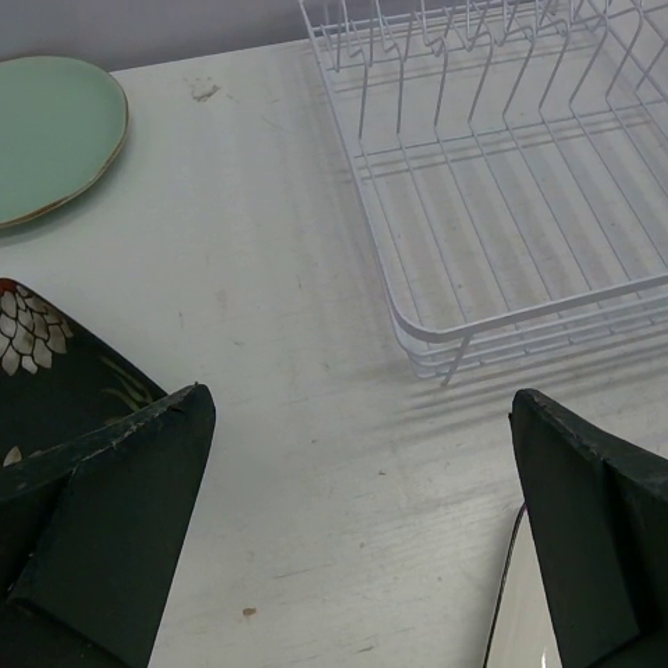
<question>Which way along the image's horizontal axis does the rack at (551,205) need to go to meet the patterned plate at (32,382)? Pick left or right.
A. left
B. right</question>
<answer>A</answer>
<question>To reach the patterned plate at (32,382) in this image, which way should the rack at (551,205) go vertically?
A. up
B. down</question>
<answer>B</answer>
